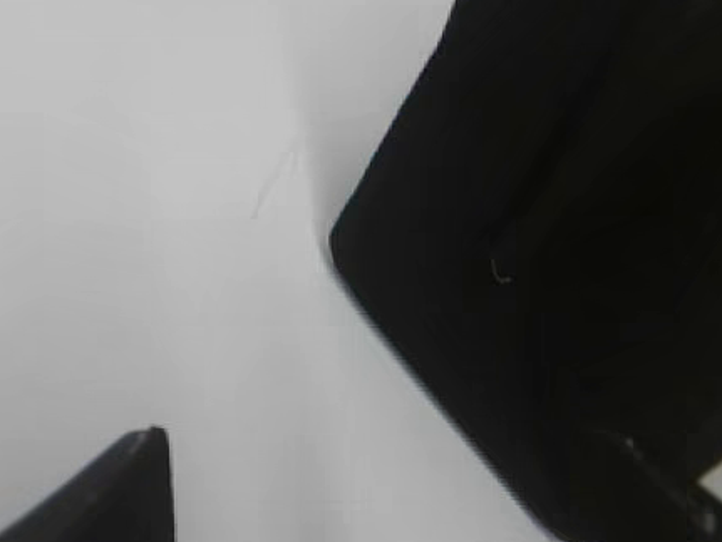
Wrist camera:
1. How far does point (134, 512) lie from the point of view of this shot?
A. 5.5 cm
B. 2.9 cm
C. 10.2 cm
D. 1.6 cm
C
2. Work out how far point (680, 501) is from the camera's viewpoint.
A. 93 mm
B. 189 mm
A
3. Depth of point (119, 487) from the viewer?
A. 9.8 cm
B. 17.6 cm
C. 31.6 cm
A
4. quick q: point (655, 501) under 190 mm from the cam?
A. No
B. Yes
B
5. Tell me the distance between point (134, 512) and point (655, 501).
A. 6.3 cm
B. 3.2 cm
A
